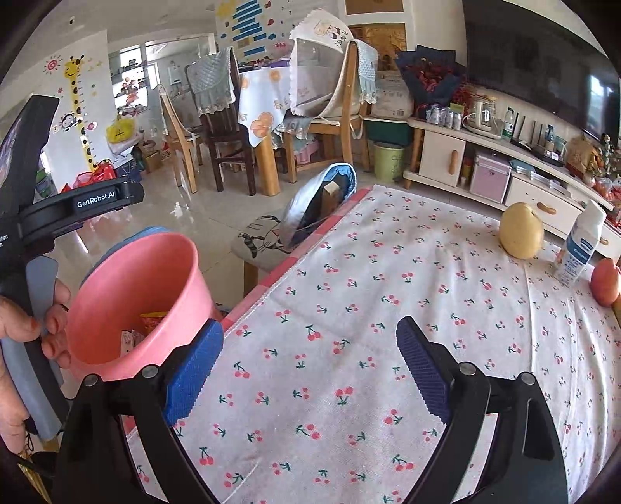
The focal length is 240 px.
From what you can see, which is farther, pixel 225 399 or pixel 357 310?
pixel 357 310

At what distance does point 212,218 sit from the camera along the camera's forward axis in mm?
1319

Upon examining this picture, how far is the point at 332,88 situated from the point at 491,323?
4.271 ft

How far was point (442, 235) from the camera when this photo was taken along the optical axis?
1.029 feet

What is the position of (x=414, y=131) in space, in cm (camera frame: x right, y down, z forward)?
(59.0, -72.1, 115.1)

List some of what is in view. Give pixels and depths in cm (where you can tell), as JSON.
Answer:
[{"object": "white bottle", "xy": [578, 248]}, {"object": "bucket", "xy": [148, 279], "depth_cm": 30.1}, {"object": "yellow pear-like fruit", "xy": [520, 231]}, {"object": "cherry-print tablecloth", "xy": [388, 271], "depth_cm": 26.9}, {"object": "red fruit", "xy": [606, 281]}]

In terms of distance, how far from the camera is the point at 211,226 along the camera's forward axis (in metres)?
1.259

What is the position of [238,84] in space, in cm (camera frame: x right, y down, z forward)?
(-37.0, -87.0, 93.7)

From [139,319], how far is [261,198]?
1.221 m

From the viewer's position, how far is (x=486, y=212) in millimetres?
1118

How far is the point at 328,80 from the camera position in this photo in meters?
1.043

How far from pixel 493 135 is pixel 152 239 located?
151.7 centimetres

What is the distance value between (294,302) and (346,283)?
0.198ft

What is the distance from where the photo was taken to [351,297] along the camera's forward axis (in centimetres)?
24.6

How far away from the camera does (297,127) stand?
4.074 ft

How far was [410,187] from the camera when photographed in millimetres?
1364

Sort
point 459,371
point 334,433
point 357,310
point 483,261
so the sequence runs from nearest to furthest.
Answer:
point 459,371
point 334,433
point 357,310
point 483,261

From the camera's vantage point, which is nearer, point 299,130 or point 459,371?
point 459,371
